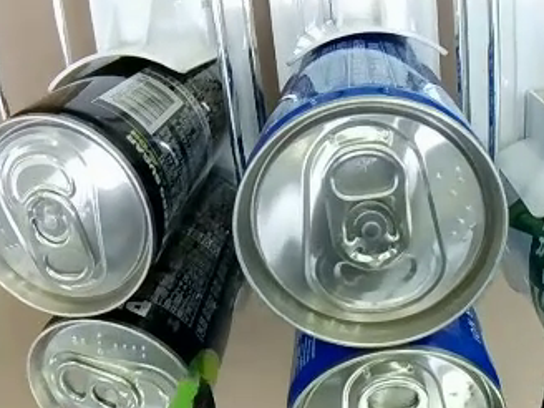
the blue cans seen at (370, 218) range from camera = 109mm
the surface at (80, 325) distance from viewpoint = 151mm
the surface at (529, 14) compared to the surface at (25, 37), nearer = the surface at (529, 14)
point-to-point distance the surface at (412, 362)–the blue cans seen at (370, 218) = 35mm
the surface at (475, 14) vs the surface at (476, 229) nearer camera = the surface at (476, 229)
